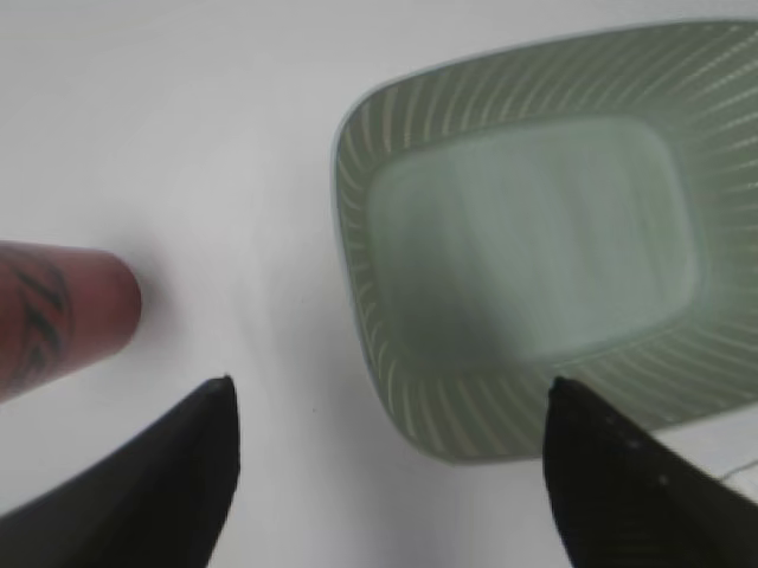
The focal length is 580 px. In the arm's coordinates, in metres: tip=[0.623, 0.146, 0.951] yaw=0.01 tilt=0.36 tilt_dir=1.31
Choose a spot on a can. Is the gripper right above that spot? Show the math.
Can: pixel (59, 312)
Spot straight below the gripper: (352, 324)
Offset right in the image ≈ -0.112 m
Offset up in the image ≈ 0.013 m
Image right, in the arm's axes = (cos(yaw), sin(yaw)) = (cos(0.01), sin(0.01)) = (1.000, 0.010)
Image up, in the arm's axes = (-sin(yaw), cos(yaw)) = (-0.010, 1.000)
Move = offset right × image right + offset up × image up = -0.112 × (1.000, 0.010) + 0.013 × (-0.010, 1.000) = (-0.112, 0.012) m
Goal = tip + move = (0.623, 0.146) + (-0.112, 0.012) = (0.511, 0.158) m
Length of the move = √((-0.112)² + 0.012²) = 0.113 m
Lined up (within 0.02 m)? 0.113 ≥ 0.02, so no
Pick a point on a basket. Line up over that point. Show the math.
Basket: pixel (533, 237)
Spot straight below the gripper: (352, 324)
Offset right in the image ≈ 0.096 m
Offset up in the image ≈ 0.047 m
Image right, in the arm's axes = (cos(yaw), sin(yaw)) = (cos(0.01), sin(0.01)) = (1.000, 0.010)
Image up, in the arm's axes = (-sin(yaw), cos(yaw)) = (-0.010, 1.000)
Move = offset right × image right + offset up × image up = 0.096 × (1.000, 0.010) + 0.047 × (-0.010, 1.000) = (0.096, 0.048) m
Goal = tip + move = (0.623, 0.146) + (0.096, 0.048) = (0.719, 0.194) m
Length of the move = √(0.096² + 0.048²) = 0.107 m
Lined up to begin with (within 0.02 m)? 0.107 ≥ 0.02, so no
